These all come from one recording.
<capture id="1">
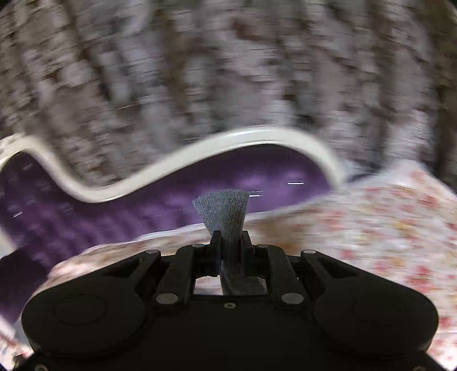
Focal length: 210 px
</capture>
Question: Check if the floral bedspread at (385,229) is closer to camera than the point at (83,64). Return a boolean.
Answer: True

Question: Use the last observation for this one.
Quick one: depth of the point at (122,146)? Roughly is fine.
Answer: Around 52 cm.

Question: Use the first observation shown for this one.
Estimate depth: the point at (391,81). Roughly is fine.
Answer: That's 33 cm.

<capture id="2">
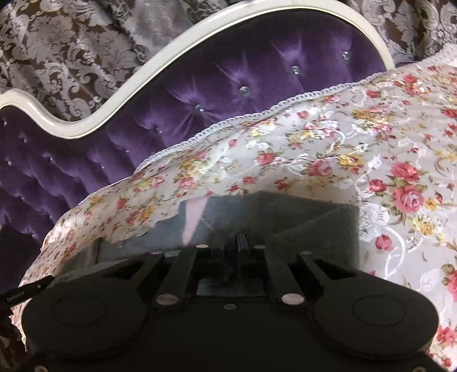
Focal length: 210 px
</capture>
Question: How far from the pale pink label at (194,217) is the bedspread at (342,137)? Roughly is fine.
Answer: roughly 18 cm

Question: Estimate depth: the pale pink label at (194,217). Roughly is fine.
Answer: Its depth is about 21 cm.

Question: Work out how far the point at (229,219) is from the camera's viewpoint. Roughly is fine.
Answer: Roughly 18 cm from the viewpoint.

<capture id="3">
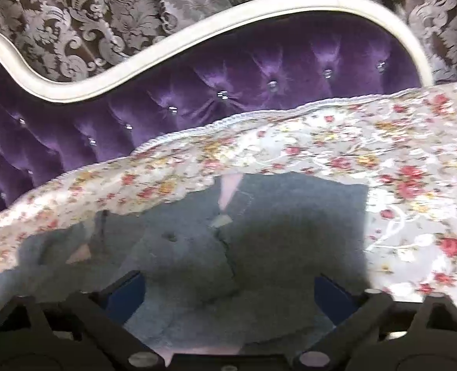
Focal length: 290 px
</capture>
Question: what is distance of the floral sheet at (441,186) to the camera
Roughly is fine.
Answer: Approximately 23 cm.

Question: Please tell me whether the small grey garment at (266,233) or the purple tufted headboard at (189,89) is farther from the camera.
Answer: the purple tufted headboard

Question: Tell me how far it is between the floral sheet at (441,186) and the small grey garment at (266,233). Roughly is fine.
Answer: They're about 19 cm apart.

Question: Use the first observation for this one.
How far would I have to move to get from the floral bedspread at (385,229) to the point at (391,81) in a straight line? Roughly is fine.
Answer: 32 cm or so.

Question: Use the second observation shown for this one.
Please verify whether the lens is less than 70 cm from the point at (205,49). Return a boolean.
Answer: True

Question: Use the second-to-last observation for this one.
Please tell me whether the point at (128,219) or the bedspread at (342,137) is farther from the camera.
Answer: I'd go with the point at (128,219).

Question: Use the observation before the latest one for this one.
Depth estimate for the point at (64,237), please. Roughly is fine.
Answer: Roughly 38 cm from the viewpoint.

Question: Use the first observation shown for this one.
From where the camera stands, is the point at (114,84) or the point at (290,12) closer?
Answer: I'd say the point at (290,12).

